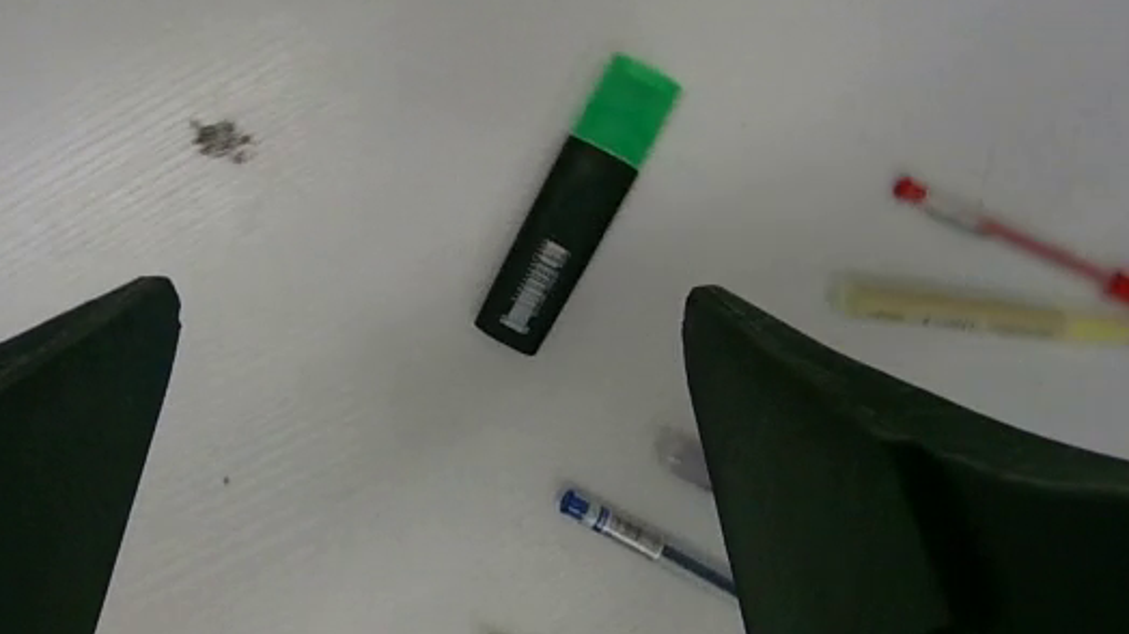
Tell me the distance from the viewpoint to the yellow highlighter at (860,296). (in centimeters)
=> 29.3
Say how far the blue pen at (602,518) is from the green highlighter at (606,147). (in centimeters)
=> 12.9
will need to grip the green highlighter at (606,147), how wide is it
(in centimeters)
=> 2.6
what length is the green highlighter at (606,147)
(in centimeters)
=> 10.7
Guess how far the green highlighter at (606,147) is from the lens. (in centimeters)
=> 28.4
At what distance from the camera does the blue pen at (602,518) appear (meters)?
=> 0.292
